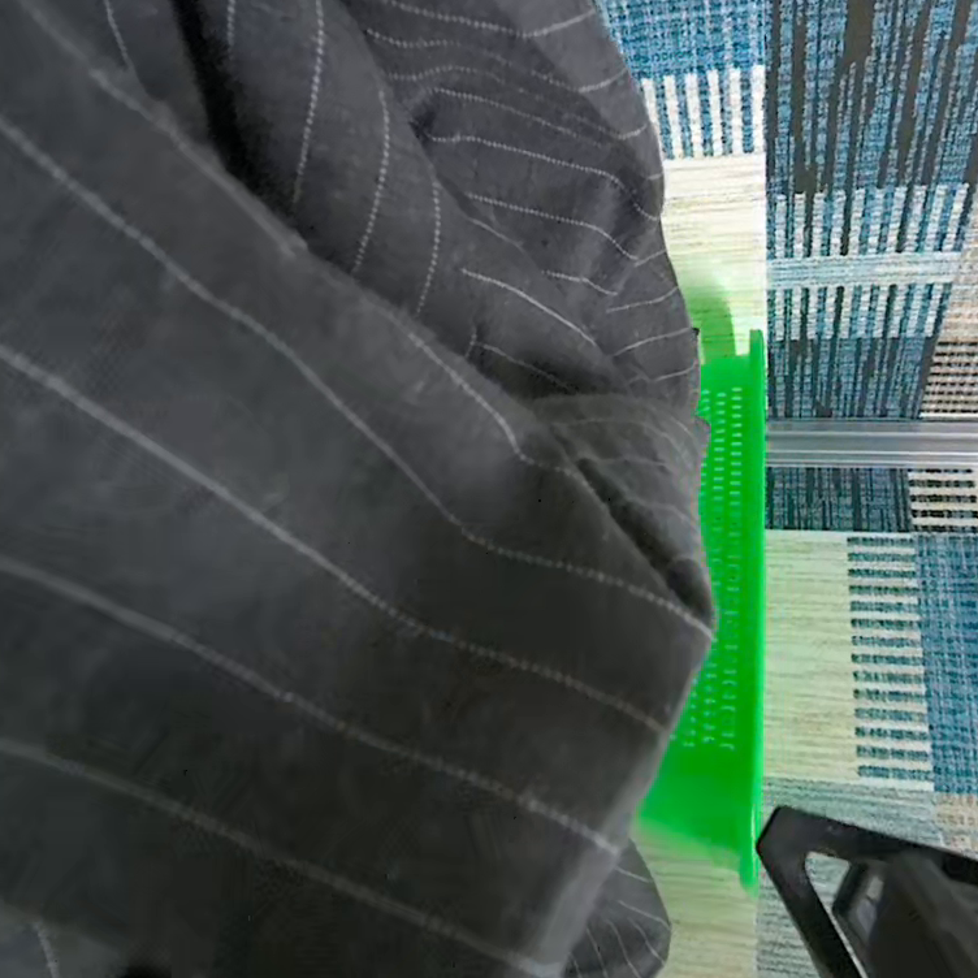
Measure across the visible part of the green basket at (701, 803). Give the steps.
True size ≈ 32.0 cm
Opposite edges: (699, 843), (744, 352)
Size in pixels = √((744 − 699)² + (843 − 352)²) = 493 px
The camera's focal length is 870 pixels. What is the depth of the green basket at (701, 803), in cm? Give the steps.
Distance = focal length × true size ÷ size in pixels = 870 × 32.0 ÷ 493 = 56.5 cm
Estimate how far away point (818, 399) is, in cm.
85.0
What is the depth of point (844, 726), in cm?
76.5
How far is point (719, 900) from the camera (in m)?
0.713
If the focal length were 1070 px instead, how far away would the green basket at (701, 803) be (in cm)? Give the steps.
Distance = focal length × true size ÷ size in pixels = 1070 × 32.0 ÷ 493 = 69.5 cm
